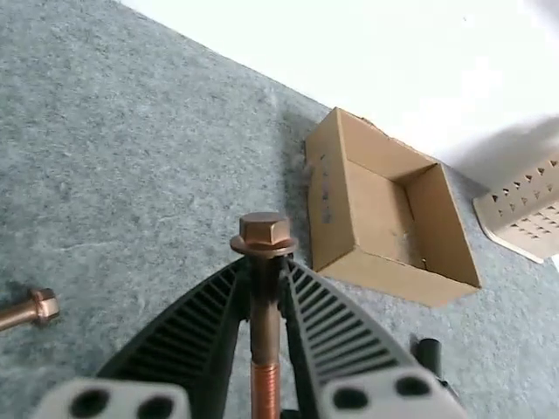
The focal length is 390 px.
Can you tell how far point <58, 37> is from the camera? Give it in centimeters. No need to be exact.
29 centimetres
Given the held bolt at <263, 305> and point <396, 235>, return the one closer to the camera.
the held bolt at <263, 305>
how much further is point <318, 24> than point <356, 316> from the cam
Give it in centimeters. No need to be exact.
29 centimetres
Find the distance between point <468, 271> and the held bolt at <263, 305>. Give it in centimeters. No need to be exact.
30 centimetres
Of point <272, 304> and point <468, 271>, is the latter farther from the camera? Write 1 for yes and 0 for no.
1
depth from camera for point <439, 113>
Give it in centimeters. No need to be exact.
48 centimetres
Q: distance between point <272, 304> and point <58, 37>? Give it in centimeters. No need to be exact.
28 centimetres
